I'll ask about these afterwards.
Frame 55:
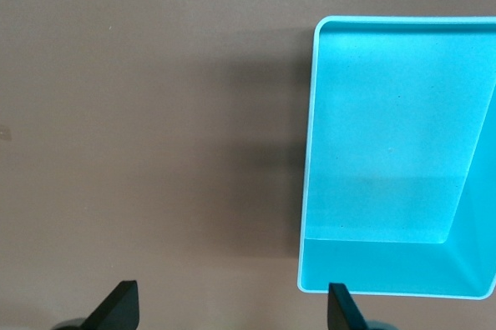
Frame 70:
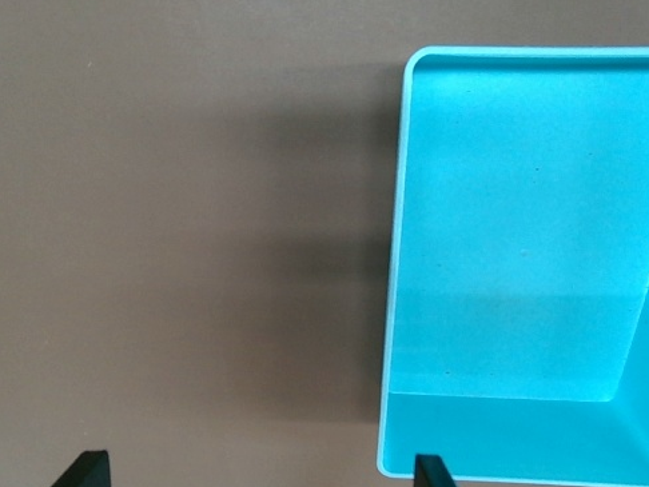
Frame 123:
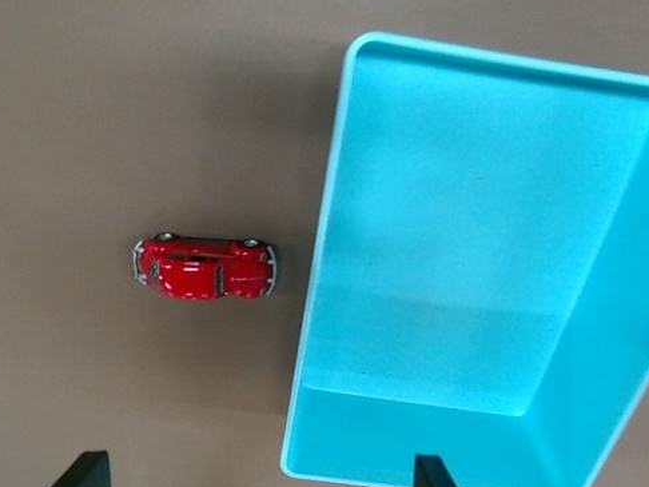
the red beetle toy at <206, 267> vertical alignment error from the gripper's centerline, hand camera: up 4.2 centimeters
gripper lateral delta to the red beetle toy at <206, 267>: left 6.0 centimeters
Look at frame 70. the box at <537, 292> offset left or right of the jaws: right 22.2 centimeters
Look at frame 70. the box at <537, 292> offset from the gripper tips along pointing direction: 29.1 centimeters
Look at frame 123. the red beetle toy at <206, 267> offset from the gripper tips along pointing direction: 24.1 centimeters
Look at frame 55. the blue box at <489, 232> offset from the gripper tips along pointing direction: 22.6 centimeters
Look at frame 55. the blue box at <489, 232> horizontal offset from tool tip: right 30.0 centimeters
